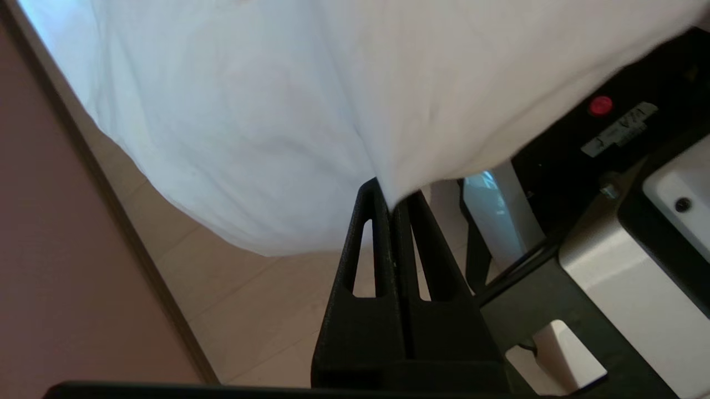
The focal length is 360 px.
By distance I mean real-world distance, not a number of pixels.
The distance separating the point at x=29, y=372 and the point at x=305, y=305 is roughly 55 centimeters.
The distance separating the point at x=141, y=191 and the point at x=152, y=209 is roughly 6 centimeters.
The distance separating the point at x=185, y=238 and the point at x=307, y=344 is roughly 42 centimeters.
